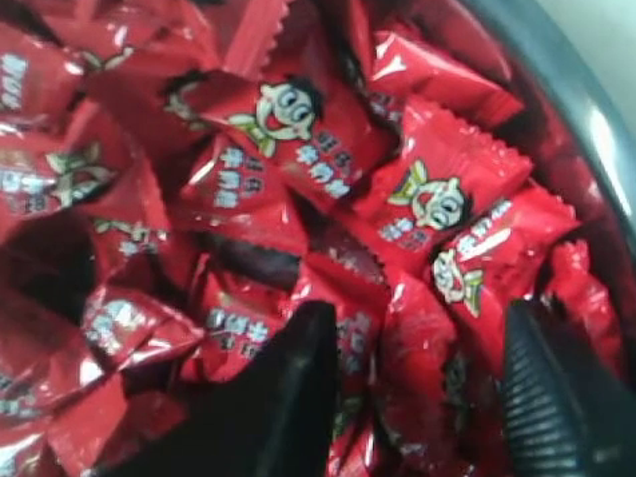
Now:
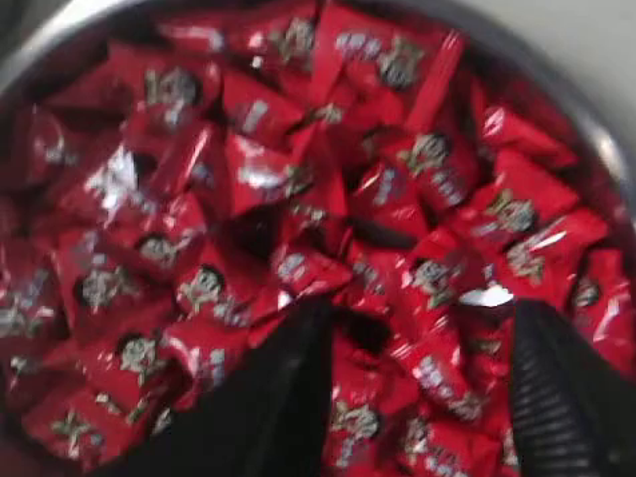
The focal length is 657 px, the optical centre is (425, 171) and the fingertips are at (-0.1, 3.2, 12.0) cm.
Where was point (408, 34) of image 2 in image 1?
out of view
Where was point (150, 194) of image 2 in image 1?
out of view
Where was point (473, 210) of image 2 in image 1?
[374, 202]
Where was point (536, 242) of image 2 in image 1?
[470, 246]
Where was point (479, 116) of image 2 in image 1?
[363, 48]
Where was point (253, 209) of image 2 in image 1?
[14, 230]
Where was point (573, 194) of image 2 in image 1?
[522, 162]
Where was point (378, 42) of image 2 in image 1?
out of view
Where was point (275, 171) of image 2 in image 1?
[36, 166]
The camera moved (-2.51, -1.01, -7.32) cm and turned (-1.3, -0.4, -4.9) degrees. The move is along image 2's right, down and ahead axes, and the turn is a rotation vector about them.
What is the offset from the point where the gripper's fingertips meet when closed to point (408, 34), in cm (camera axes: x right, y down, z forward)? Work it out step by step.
Same point in image 1: out of view, so can't triangulate
Estimated depth: about 18.6 cm
Right of the camera = (x - centre x) * depth / focal length = (408 - 425) * 18.6 / 657 = -0.5 cm
Down from the camera = (y - centre y) * depth / focal length = (34 - 171) * 18.6 / 657 = -3.9 cm
From the fingertips = (right, down, depth) - fingertips = (-0.5, -3.9, 18.6) - (-0.1, 3.2, 12.0) = (-0.4, -7.1, 6.6) cm
Between the fingers? no
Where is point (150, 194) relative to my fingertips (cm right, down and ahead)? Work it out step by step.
Same point in image 1: out of view, so can't triangulate
Estimated depth: about 21.1 cm
Right of the camera = (x - centre x) * depth / focal length = (150 - 425) * 21.1 / 657 = -8.8 cm
Down from the camera = (y - centre y) * depth / focal length = (194 - 171) * 21.1 / 657 = 0.7 cm
From the fingertips = (right, down, depth) - fingertips = (-8.8, 0.7, 21.1) - (-0.1, 3.2, 12.0) = (-8.7, -2.5, 9.1) cm
Between the fingers? no
